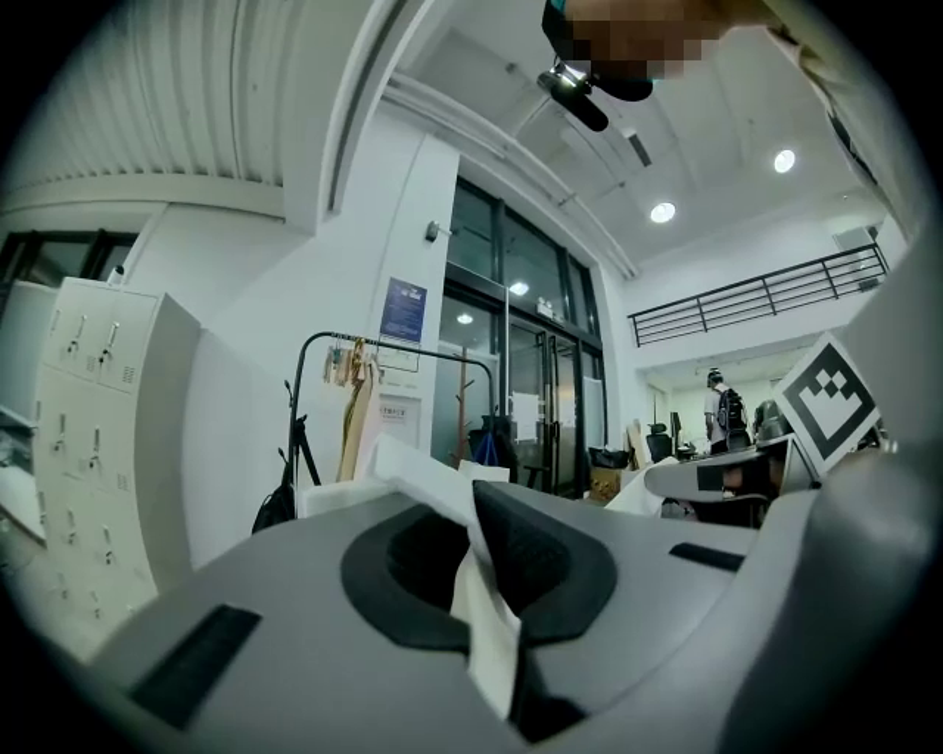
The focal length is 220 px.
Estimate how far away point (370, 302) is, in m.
1.431
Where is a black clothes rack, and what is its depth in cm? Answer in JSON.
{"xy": [335, 336], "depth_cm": 94.4}
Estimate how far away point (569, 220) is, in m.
3.557
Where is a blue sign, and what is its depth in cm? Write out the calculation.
Location: (404, 309)
Endpoints: (385, 306), (422, 314)
Size in pixels = √((422 - 385)² + (314 - 306)²) = 38 px
True size ≈ 27.9 cm
Depth = focal length · true size / size in pixels = 220 · 27.9 / 38 = 161.5 cm
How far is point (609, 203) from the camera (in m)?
3.382
